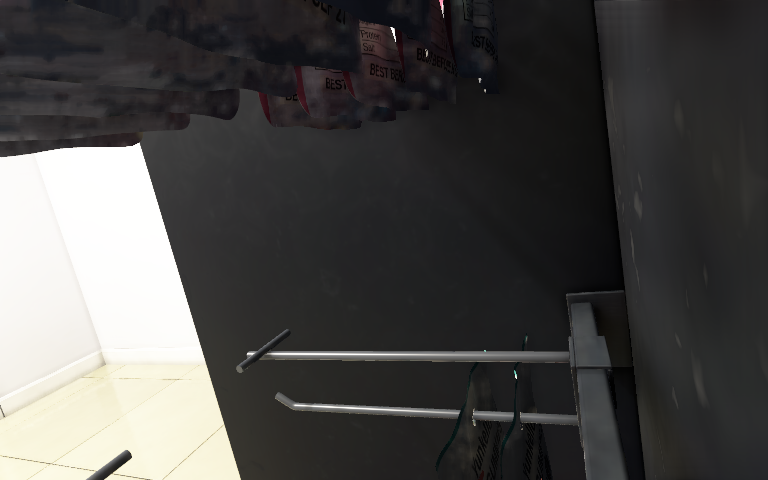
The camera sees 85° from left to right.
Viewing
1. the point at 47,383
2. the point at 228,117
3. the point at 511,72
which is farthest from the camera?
the point at 47,383

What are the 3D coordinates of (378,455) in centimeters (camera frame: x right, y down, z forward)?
(-0.5, 20.6, 40.2)

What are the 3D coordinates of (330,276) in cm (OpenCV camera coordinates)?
(-4.7, 3.2, 37.3)

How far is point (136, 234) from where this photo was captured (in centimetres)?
225.1

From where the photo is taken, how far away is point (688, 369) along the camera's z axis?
13.8 centimetres

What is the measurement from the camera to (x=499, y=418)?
252mm

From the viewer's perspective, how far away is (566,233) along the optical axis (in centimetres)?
29.2

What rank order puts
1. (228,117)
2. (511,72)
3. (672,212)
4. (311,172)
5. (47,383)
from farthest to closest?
(47,383), (311,172), (511,72), (228,117), (672,212)

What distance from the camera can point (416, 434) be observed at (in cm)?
38.0

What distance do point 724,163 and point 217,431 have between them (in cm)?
182.5

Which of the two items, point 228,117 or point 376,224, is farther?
point 376,224

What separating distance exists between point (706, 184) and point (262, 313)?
14.95 inches

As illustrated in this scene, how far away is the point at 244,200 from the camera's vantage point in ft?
1.272

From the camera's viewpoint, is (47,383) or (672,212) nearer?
(672,212)

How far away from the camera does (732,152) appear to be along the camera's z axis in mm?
81

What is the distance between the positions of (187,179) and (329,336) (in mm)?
204

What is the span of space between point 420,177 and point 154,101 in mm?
216

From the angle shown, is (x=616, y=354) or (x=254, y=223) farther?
(x=254, y=223)

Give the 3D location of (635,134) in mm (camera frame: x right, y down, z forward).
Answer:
(106, -44, 176)

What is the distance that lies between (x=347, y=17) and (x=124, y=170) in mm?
2455

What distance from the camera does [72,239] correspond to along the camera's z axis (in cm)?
246.1

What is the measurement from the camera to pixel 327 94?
0.685 ft

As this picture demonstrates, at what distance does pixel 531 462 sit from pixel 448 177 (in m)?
0.193
